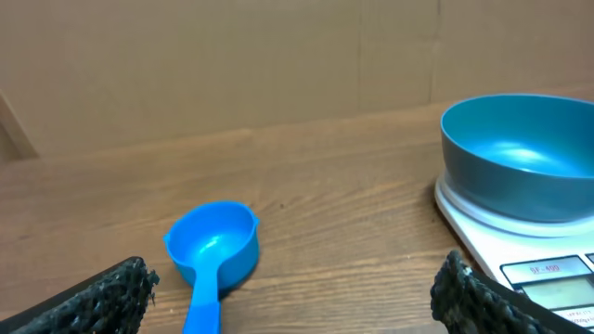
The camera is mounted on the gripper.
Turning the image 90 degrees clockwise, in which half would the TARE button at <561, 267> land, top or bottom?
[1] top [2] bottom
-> [2] bottom
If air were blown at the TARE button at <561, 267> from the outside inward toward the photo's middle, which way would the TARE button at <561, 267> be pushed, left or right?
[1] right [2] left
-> [2] left
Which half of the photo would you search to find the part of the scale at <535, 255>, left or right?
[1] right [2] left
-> [1] right
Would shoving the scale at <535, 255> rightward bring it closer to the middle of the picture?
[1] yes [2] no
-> [2] no
